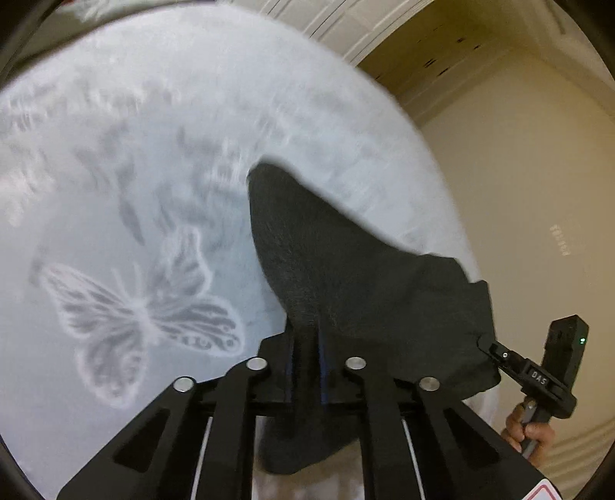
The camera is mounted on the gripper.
the dark grey folded pants at 346,285 camera depth:
21 centimetres
closest to lens, the surface at 451,197 or the surface at 236,223:
the surface at 236,223
the bed at 115,192 distance from viewpoint:
13 centimetres
depth of the surface at 128,259:
13 centimetres
range to the surface at 124,184:
14 centimetres
the bed at 115,192 to the dark grey folded pants at 346,285 straight line:
21 centimetres
camera range to the surface at 119,167:
14 centimetres
